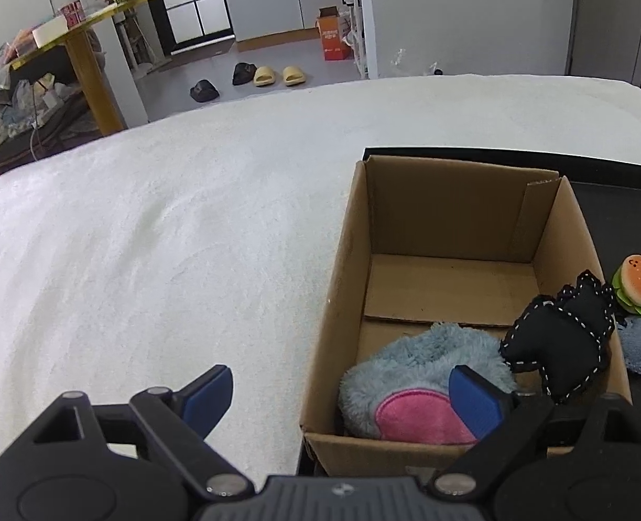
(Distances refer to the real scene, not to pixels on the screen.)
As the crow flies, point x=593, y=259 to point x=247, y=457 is 25.6 cm.
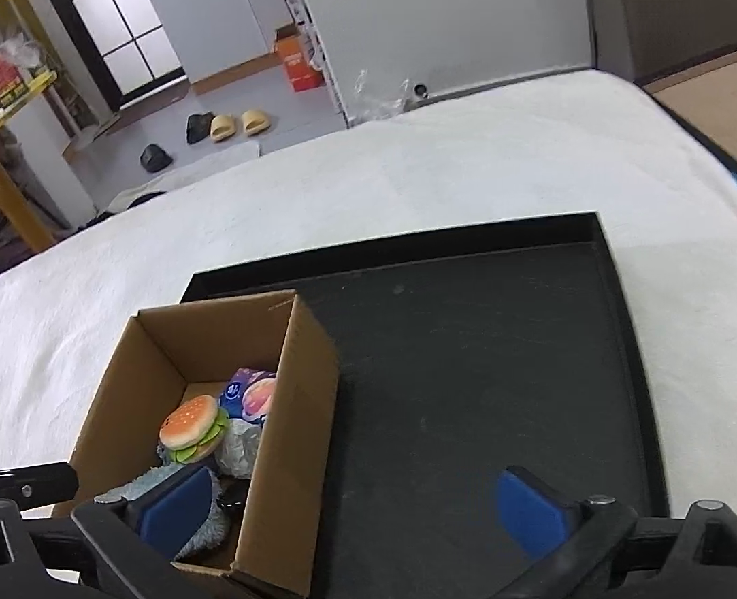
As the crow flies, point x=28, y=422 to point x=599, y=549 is 62.8 cm.
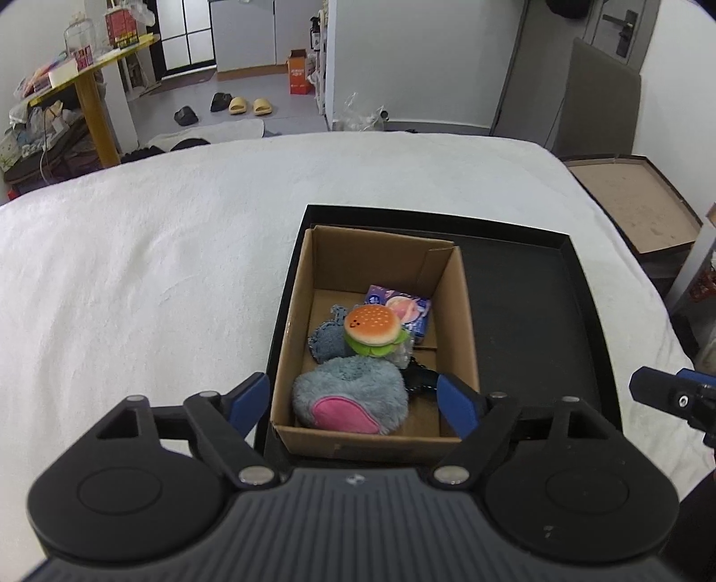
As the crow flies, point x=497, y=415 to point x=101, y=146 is 130.9 cm.
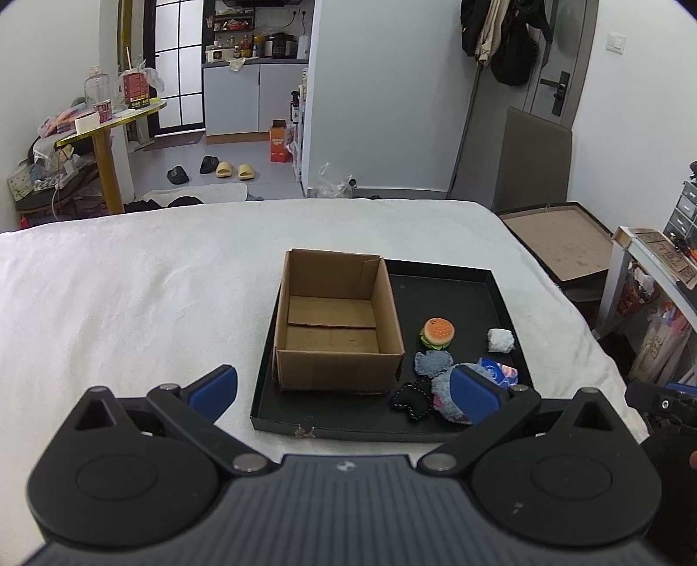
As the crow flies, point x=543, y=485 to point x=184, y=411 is 8.8 cm.
